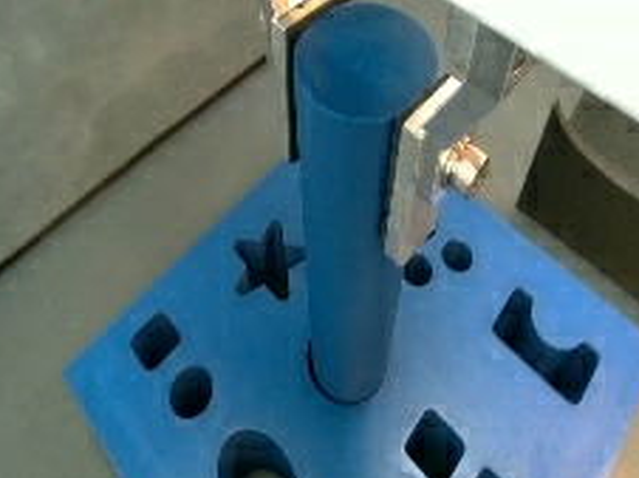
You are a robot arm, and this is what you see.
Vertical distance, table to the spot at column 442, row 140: 7.2 in
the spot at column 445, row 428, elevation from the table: 1.7 in
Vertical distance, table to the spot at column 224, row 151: 0.0 in
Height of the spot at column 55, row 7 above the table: 3.2 in
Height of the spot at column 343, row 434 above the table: 1.9 in
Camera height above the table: 10.2 in
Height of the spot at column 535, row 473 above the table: 1.9 in
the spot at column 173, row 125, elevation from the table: 0.0 in
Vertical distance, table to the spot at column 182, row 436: 1.9 in
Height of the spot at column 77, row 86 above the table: 1.9 in
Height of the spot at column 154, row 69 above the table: 1.3 in
